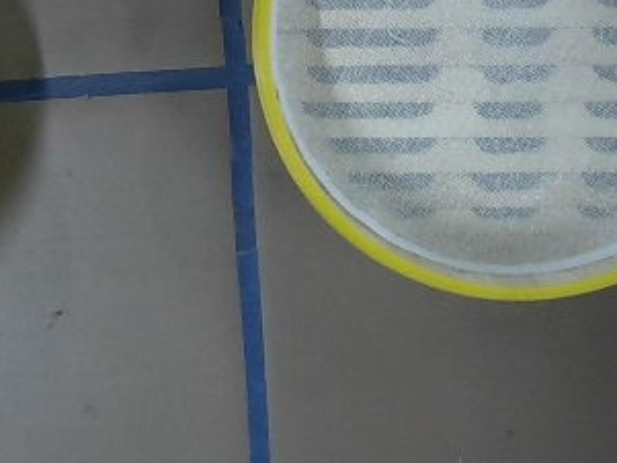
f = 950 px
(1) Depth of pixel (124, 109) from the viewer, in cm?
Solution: 44
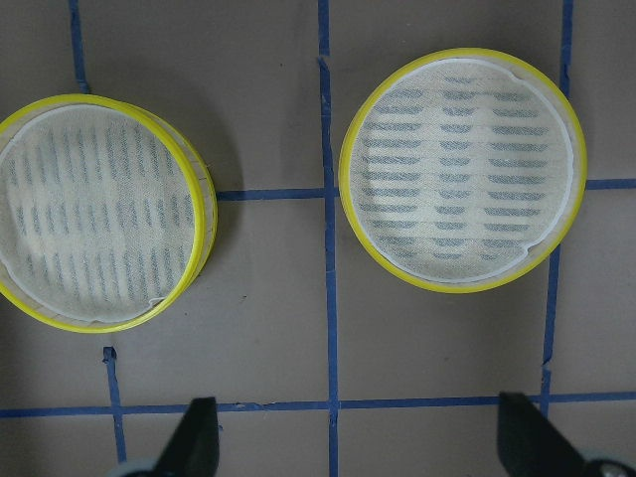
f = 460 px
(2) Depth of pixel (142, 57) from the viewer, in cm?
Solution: 46
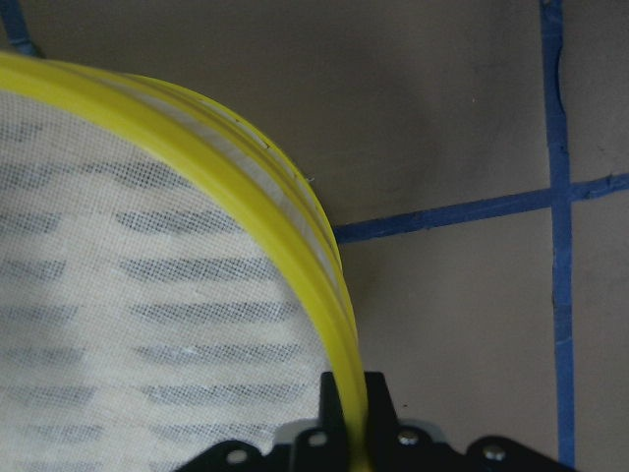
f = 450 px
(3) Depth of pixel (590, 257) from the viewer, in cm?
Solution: 24
